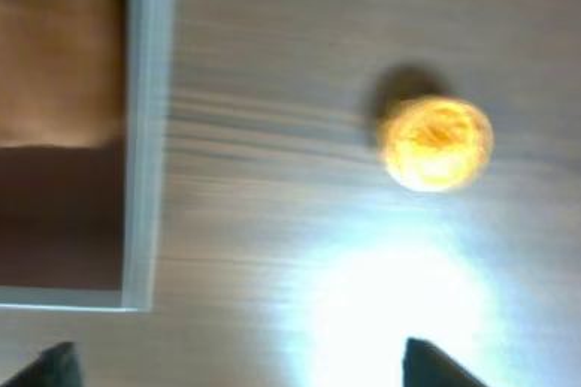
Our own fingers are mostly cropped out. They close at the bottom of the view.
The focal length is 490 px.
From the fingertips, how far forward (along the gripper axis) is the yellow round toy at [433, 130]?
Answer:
roughly 18.4 cm
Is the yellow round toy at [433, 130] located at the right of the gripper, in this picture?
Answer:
yes
